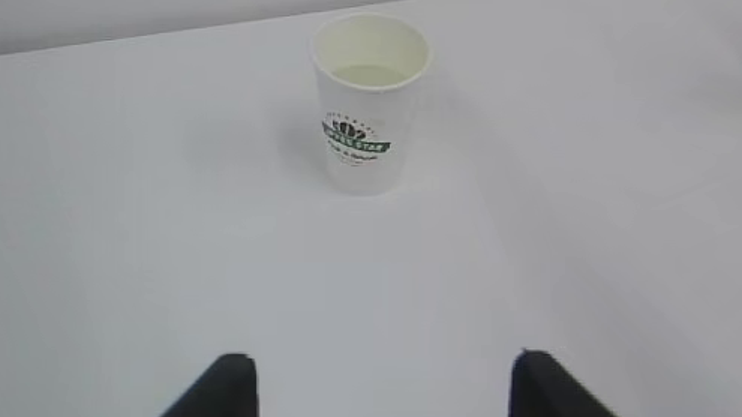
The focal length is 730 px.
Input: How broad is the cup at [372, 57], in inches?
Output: About 2.3 in, judging by the image.
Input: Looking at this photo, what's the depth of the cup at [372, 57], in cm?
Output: 47.5 cm, roughly.
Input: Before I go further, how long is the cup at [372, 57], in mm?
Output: Maybe 110 mm.
